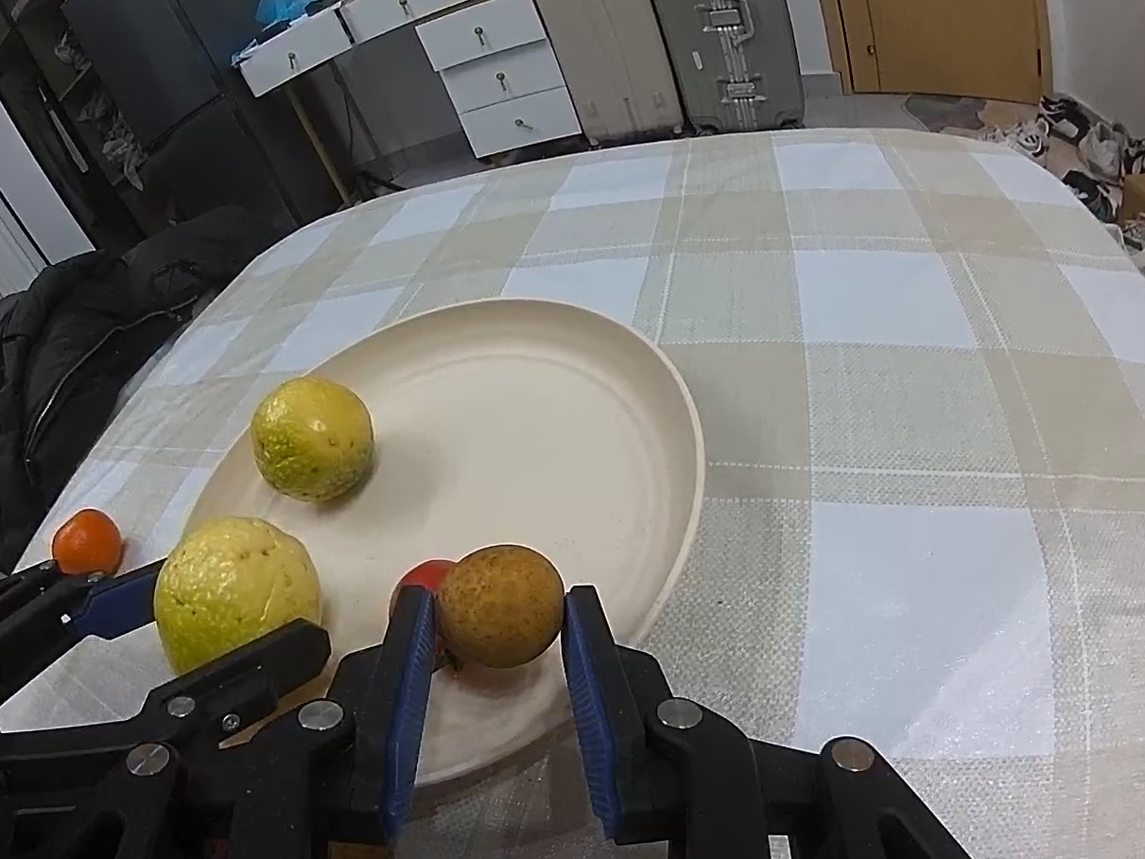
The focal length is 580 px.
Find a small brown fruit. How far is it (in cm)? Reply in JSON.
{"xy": [500, 606], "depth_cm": 12.0}
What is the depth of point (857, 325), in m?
0.207
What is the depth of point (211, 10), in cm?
165.2
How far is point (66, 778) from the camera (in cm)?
7.7
